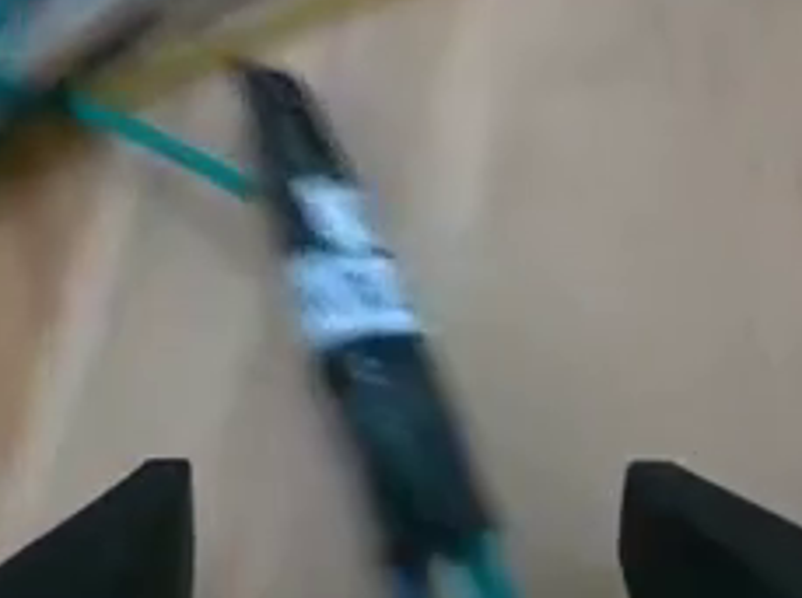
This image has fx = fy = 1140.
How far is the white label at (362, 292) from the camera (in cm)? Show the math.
Real size ≈ 1.2 cm
Endpoints: (296, 304), (399, 287)
Apparent size = √((399 - 296)² + (304 - 287)²) = 104 px
Depth = focal length × real size / apparent size = 1140 × 1.2 / 104 = 13.2 cm
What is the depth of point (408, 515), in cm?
12.4
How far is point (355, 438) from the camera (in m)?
0.128
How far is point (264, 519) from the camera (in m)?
0.130
